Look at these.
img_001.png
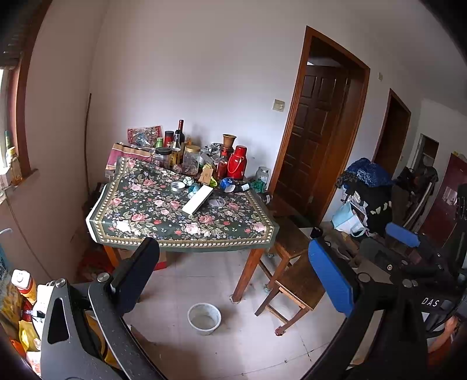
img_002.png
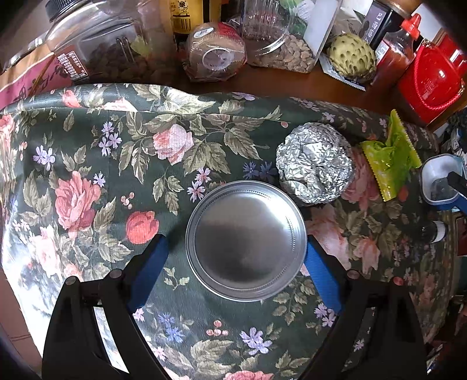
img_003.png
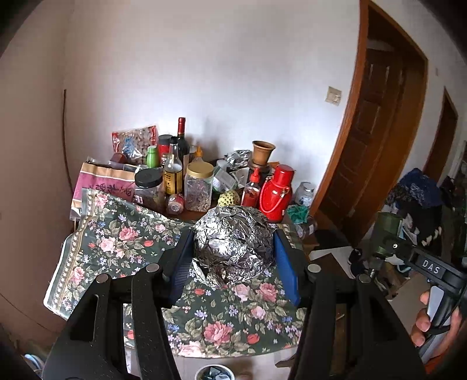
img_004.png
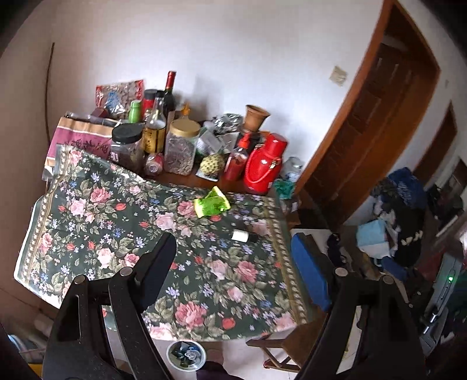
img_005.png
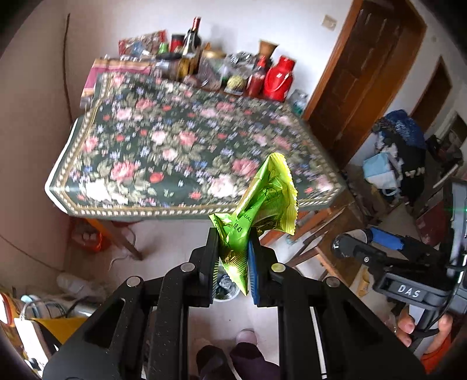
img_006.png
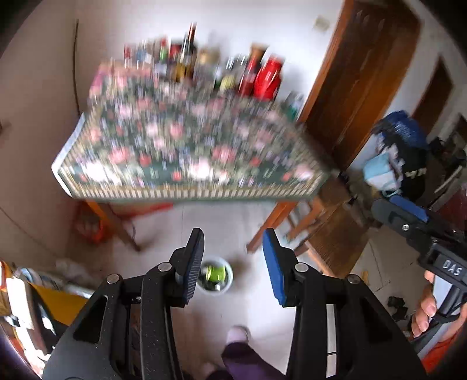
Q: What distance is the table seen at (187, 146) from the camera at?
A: 42.7 cm
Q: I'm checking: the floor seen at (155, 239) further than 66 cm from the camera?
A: yep
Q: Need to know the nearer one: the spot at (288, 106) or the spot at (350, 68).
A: the spot at (288, 106)
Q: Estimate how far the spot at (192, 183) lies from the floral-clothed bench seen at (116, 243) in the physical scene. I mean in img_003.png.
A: 30.2 cm
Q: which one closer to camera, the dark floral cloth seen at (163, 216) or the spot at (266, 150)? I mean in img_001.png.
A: the dark floral cloth seen at (163, 216)
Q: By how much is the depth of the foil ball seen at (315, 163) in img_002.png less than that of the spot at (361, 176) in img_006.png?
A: 141.2 cm
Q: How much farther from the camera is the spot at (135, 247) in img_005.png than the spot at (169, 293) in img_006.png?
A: 79.3 cm
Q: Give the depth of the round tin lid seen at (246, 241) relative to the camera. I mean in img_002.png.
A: 10.4 cm
